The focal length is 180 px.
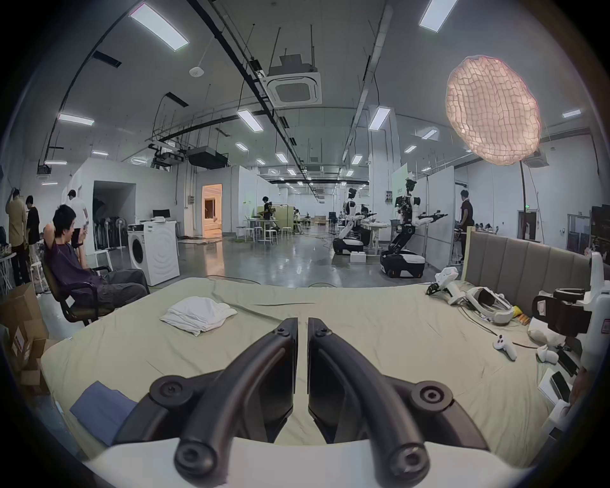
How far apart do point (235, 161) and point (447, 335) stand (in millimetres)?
8309

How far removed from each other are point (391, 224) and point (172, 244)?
3970 mm

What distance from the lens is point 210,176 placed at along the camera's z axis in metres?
6.397

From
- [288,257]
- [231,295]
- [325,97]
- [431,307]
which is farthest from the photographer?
[325,97]

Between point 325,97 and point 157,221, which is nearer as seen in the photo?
point 157,221

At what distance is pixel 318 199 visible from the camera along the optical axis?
7.165m

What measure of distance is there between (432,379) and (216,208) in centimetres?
770.4

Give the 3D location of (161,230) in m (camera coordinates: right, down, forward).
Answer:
(-1.937, -0.185, 1.909)

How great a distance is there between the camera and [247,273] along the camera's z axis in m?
2.755

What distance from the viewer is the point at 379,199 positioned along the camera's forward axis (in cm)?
549.3

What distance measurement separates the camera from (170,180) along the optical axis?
572.5 cm

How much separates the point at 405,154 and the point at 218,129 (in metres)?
7.493

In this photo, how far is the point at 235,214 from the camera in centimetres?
658.7

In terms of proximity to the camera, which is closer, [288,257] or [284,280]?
[284,280]

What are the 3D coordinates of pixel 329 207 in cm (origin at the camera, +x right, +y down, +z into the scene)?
(97.3, -151.1, 720.1)

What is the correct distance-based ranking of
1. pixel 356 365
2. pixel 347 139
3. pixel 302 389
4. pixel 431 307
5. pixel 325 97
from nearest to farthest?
pixel 356 365
pixel 302 389
pixel 431 307
pixel 325 97
pixel 347 139

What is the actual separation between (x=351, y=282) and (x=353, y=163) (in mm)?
5958

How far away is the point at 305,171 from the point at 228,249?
15.397 ft

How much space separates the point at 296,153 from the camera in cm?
741.7

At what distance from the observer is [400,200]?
2538mm

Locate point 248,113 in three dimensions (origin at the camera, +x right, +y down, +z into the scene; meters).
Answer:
(-1.337, -3.085, 3.368)

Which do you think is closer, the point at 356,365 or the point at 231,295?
the point at 356,365

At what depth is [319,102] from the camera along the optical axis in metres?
2.918
